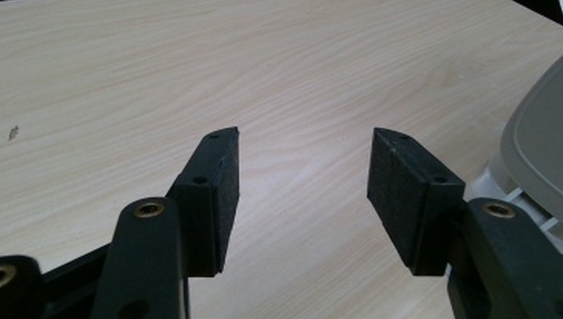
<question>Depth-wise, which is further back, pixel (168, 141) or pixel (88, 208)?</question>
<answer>pixel (168, 141)</answer>
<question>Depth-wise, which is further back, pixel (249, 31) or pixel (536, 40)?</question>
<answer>pixel (536, 40)</answer>
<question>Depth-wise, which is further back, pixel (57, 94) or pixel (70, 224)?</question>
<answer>pixel (57, 94)</answer>
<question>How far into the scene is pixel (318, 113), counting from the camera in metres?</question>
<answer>0.320</answer>
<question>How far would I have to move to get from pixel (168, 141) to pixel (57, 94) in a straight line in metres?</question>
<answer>0.115</answer>
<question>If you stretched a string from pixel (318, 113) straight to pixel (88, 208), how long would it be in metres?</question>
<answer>0.206</answer>
